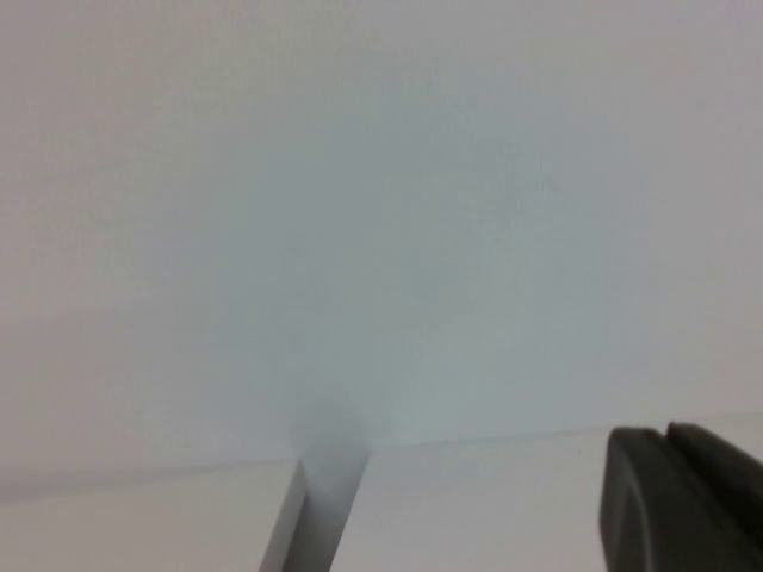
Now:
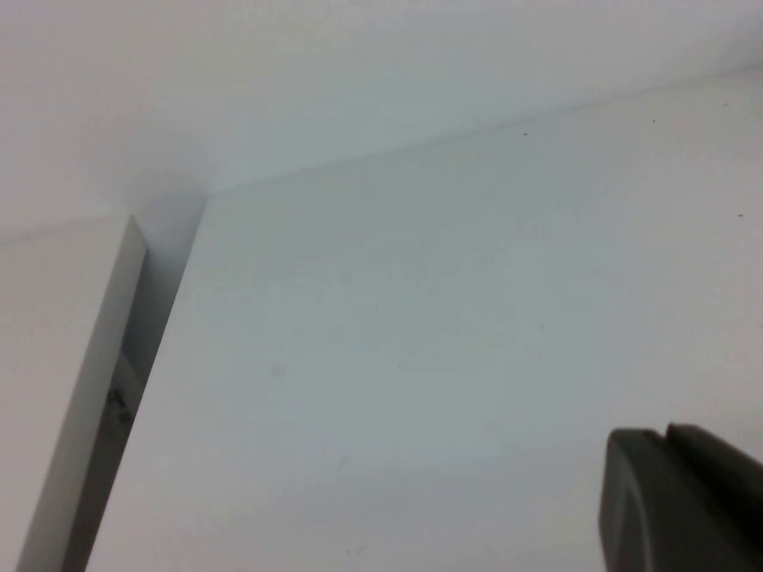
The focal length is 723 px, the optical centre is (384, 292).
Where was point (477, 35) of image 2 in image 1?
[648, 344]
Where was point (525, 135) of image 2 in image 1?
hidden
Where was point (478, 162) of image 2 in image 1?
hidden
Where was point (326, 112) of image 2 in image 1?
[496, 394]
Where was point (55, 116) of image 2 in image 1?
[261, 372]
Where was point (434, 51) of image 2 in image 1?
[605, 354]
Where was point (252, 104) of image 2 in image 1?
[430, 380]
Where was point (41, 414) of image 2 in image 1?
out of view
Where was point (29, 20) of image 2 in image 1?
[259, 296]
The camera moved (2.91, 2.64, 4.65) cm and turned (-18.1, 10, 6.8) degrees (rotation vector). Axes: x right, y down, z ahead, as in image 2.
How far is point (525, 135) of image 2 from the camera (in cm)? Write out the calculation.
Match in image 1: hidden, so can't triangulate
Estimated depth ≈ 53.6 cm
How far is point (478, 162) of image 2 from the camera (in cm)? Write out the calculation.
Match in image 1: hidden, so can't triangulate
Estimated depth ≈ 52.2 cm
